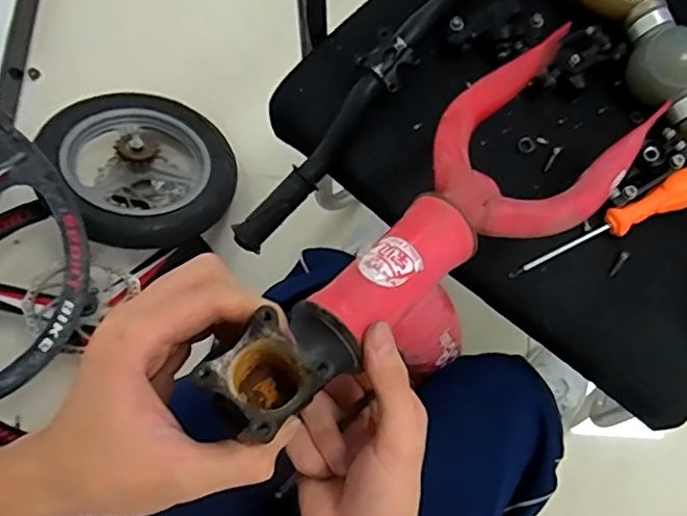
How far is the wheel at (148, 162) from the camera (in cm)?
95.2
